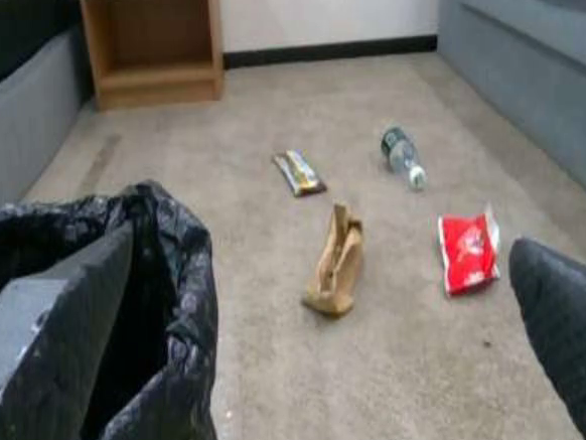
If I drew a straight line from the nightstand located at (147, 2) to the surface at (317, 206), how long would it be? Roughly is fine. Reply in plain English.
The nightstand located at (147, 2) and the surface at (317, 206) sit about 1093 mm from each other.
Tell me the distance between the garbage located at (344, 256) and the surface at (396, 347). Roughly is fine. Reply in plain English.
The straight-line distance between the garbage located at (344, 256) and the surface at (396, 347) is 139 mm.
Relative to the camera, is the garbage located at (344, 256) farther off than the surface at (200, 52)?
No.
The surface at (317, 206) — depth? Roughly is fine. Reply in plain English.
From the lens, the surface at (317, 206) is about 1031 mm away.
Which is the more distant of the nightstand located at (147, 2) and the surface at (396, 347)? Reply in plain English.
Comparing the surface at (396, 347) and the nightstand located at (147, 2), the more distant object is the nightstand located at (147, 2).
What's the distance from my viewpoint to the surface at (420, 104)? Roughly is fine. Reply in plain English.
The estimated depth of the surface at (420, 104) from the camera is 1486 mm.
